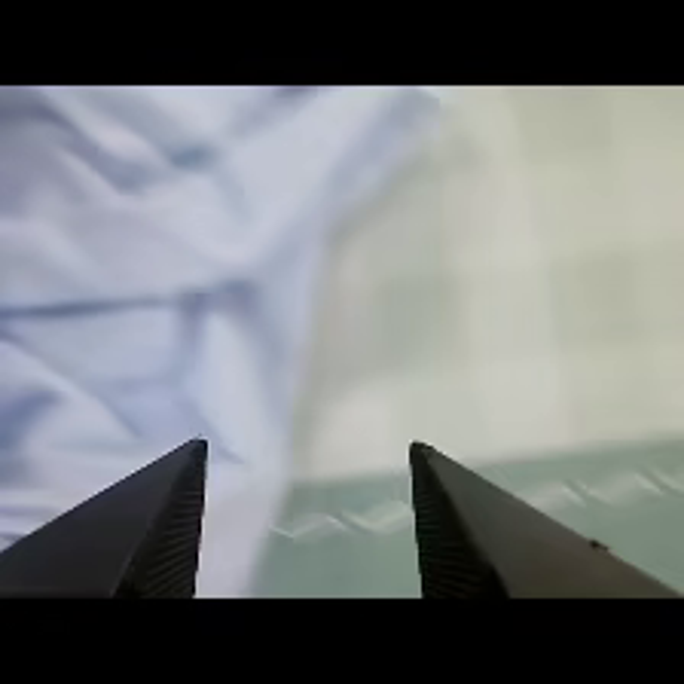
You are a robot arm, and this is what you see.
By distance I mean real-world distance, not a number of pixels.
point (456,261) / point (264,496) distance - 5.3 inches
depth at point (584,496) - 13.0 inches
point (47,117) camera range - 12.4 inches
